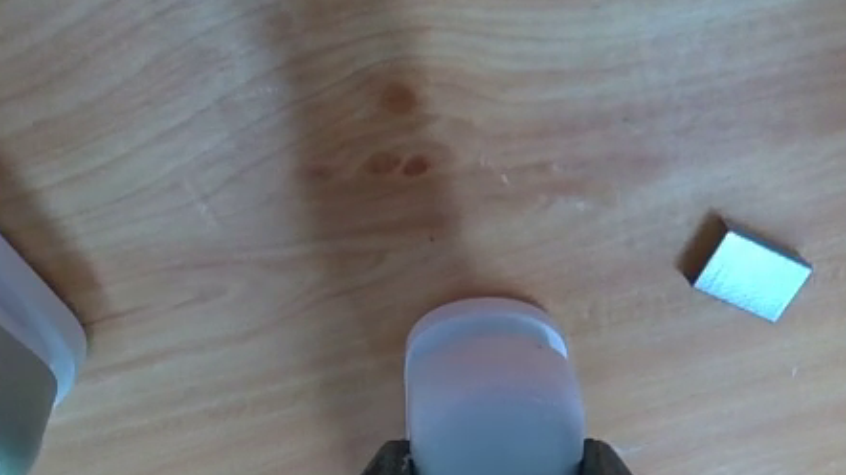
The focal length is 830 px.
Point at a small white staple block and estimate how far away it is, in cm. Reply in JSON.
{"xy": [753, 276], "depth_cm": 14.9}
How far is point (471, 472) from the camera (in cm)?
12.9
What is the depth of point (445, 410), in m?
0.129
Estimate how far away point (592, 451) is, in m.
0.136
